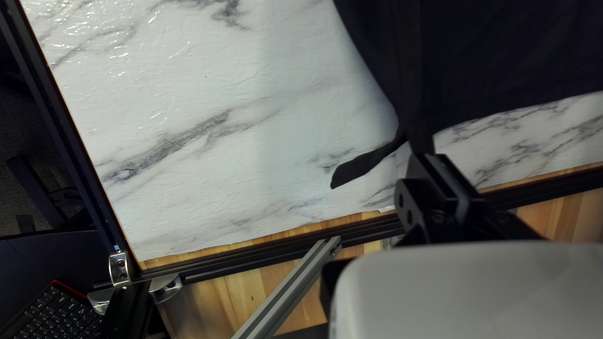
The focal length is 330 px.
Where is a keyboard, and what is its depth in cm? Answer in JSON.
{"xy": [50, 314], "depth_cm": 58.5}
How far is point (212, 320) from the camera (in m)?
0.43
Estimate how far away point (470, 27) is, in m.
0.32
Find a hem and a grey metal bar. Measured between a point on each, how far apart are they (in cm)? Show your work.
Hem: at (412, 119), depth ≈ 33.9 cm
Grey metal bar: at (289, 289), depth ≈ 32.4 cm
Difference in the image plane ≈ 21.1 cm
Depth difference = 33.9 − 32.4 = 1.5 cm
Distance = √(difference in the image plane² + depth difference²) = √(21.1² + 1.5²) = 21.2 cm
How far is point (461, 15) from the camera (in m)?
0.32
